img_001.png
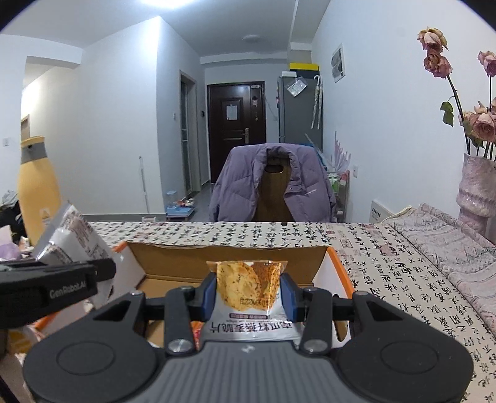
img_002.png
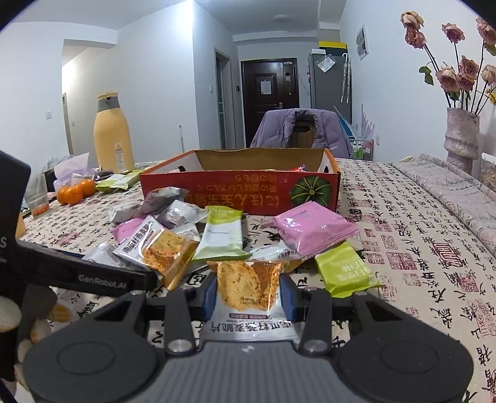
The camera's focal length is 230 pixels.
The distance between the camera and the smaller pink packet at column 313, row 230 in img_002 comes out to 0.23 m.
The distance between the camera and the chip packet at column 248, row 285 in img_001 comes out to 0.13 m.
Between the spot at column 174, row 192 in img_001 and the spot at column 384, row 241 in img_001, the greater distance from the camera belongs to the spot at column 174, row 192 in img_001.
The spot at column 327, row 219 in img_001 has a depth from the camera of 1.14 m.
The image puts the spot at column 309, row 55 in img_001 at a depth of 2.81 m.
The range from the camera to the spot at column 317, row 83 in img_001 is 2.48 m.
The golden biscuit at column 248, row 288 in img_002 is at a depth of 0.13 m.
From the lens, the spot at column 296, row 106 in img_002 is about 4.30 m away.
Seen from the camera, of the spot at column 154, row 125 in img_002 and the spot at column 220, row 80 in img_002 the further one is the spot at column 220, row 80 in img_002.
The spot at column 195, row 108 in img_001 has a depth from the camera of 3.69 m.
